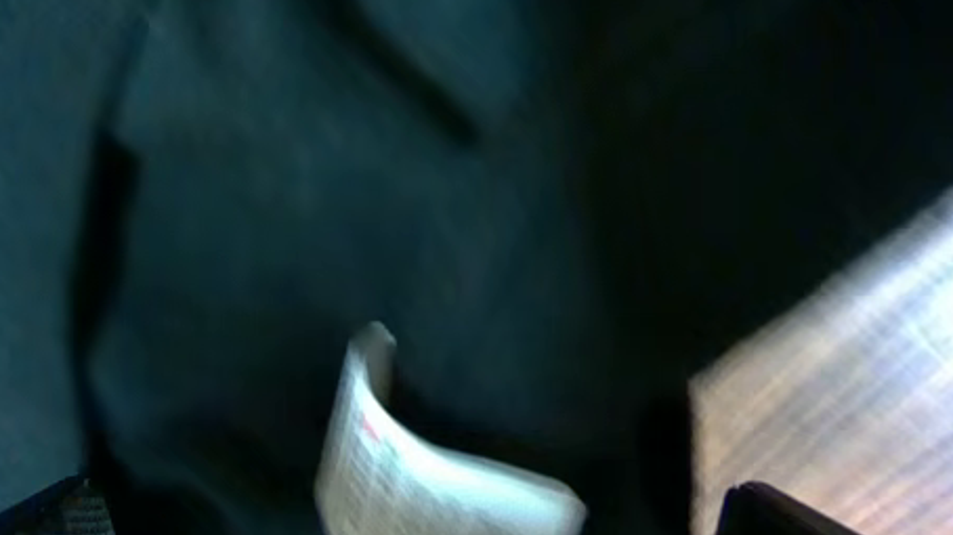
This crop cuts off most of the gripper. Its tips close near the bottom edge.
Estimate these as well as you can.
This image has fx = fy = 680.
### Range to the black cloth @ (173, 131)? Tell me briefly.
Maybe 14.0 cm.

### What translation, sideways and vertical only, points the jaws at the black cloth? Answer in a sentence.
Move 5.0 cm left and 3.9 cm up to align with the black cloth.

